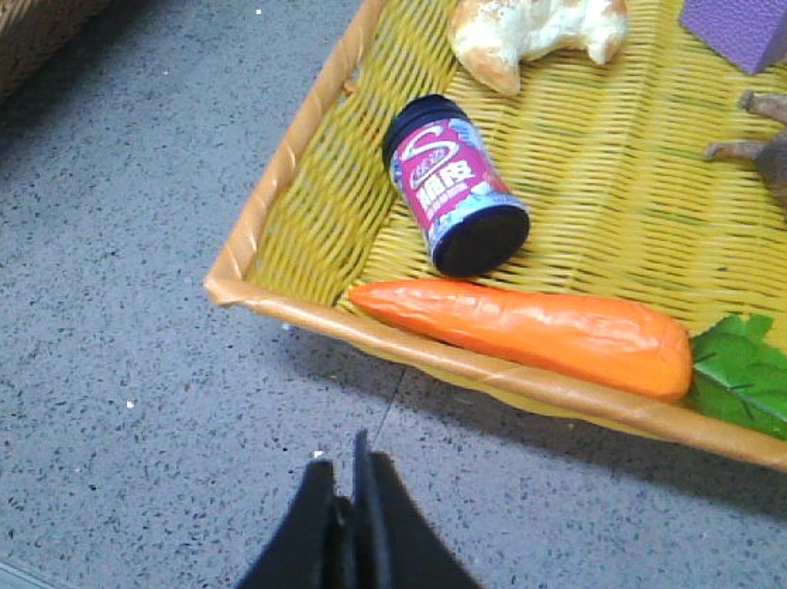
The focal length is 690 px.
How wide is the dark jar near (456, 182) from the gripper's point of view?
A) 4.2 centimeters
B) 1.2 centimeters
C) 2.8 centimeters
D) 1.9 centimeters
A
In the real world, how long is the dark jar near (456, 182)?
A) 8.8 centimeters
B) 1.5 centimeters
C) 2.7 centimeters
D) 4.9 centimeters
A
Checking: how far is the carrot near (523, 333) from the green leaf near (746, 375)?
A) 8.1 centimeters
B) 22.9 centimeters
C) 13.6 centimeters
A
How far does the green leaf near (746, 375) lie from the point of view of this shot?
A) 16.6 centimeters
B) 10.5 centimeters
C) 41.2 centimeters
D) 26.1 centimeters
D
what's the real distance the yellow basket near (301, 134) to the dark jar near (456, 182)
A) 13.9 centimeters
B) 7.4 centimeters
B
